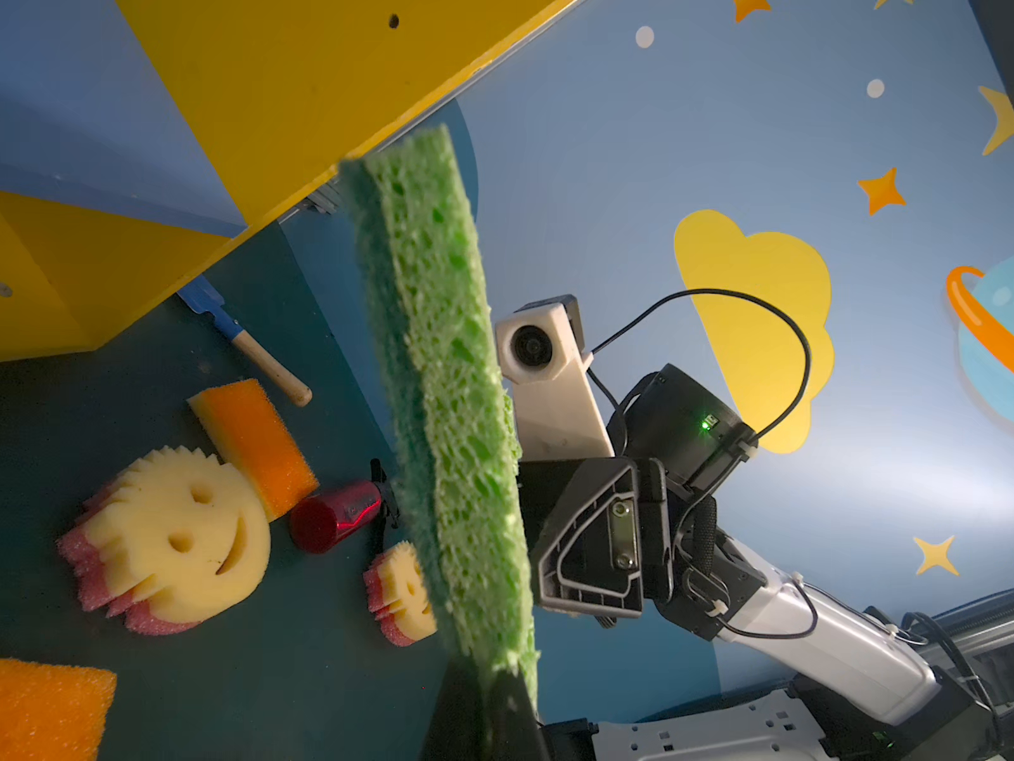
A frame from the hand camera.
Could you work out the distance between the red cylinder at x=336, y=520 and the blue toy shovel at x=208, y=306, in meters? The red cylinder at x=336, y=520 and the blue toy shovel at x=208, y=306 are 0.223 m apart.
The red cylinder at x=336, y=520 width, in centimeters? The real width of the red cylinder at x=336, y=520 is roughly 4.7 cm.
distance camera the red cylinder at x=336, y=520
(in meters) The red cylinder at x=336, y=520 has a depth from the camera of 0.377 m.
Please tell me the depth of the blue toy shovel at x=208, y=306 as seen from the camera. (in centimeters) Measured from the camera, the blue toy shovel at x=208, y=306 is 39.8 cm away.
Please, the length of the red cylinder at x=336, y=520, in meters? Measured along its longest side, the red cylinder at x=336, y=520 is about 0.102 m.
